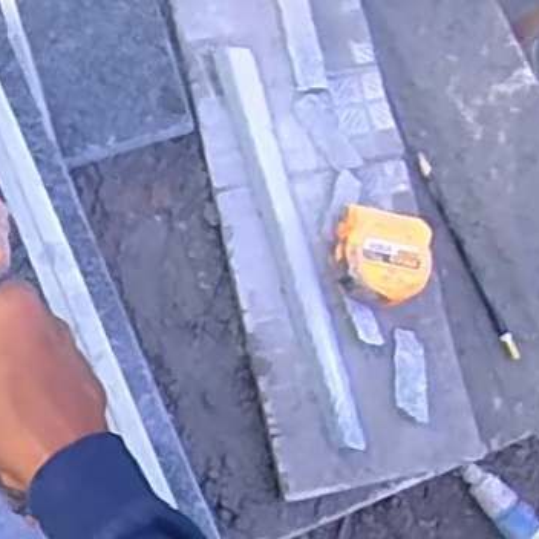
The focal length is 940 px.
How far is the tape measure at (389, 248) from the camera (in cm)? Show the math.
Edges: (383, 209), (383, 303)
Real span ≈ 6.0 cm
Span in the image = 303 - 209 = 94 px
Depth = focal length × real span / span in the image = 940 × 6.0 / 94 = 60.0 cm
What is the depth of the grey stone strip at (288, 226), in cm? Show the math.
Edges: (230, 48), (349, 449)
Real span ≈ 27.0 cm
Span in the image = √((349 - 230)² + (449 - 48)²) = 418 px
Depth = focal length × real span / span in the image = 940 × 27.0 / 418 = 60.7 cm
